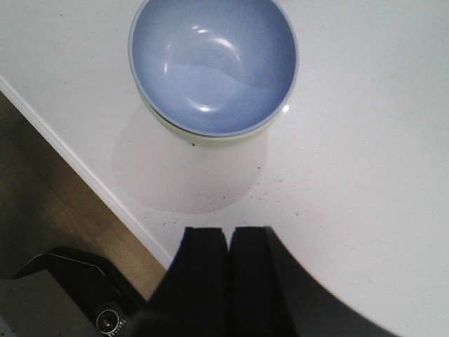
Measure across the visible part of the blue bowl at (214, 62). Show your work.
Physical span ≈ 13.2 cm
Edges: (131, 68), (296, 68)
Apparent span = 296 - 131 = 165 px
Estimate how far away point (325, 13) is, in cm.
39.6
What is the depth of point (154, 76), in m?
0.299
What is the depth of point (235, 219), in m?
0.302
